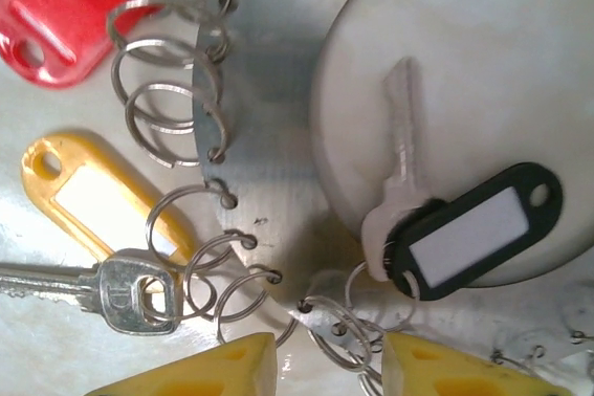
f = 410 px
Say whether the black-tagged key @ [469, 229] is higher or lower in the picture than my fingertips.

higher

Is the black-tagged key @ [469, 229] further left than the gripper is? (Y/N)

N

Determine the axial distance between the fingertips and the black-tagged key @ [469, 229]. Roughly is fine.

about 2 cm

